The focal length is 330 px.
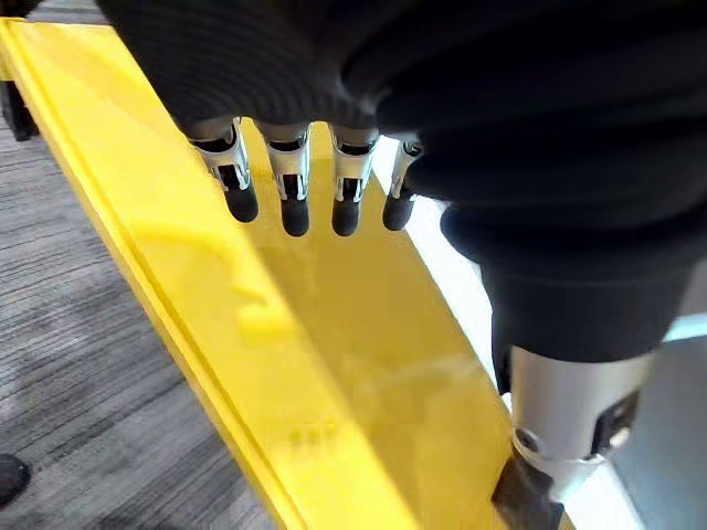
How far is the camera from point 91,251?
0.513 m

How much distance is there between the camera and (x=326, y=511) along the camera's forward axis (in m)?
0.134

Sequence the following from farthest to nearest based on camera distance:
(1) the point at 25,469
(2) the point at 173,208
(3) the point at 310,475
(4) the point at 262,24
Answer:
(1) the point at 25,469 > (2) the point at 173,208 > (3) the point at 310,475 > (4) the point at 262,24

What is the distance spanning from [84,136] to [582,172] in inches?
8.53

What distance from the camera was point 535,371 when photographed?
0.214 feet

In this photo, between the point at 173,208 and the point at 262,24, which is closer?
the point at 262,24

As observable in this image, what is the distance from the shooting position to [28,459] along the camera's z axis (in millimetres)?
409

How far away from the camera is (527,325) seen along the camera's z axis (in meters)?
0.061

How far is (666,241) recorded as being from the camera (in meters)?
0.045

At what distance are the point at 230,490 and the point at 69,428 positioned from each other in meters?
0.241

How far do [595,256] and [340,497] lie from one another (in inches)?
5.46

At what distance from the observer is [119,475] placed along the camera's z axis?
456 millimetres

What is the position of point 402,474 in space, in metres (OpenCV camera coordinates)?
(0.019, 0.094, 0.158)

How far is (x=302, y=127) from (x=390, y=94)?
1.92 inches

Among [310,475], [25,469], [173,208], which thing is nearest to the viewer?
[310,475]

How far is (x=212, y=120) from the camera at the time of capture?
0.087 metres

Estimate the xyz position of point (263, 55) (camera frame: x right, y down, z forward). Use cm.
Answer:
(-1.7, -3.9, 5.9)

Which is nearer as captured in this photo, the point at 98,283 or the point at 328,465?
the point at 328,465

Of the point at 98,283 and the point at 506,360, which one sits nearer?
the point at 506,360

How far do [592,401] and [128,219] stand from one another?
18.8 cm

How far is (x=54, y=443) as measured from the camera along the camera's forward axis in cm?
42.8

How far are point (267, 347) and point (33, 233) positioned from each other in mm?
548

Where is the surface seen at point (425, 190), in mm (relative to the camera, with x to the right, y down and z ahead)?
(12, -16, 62)
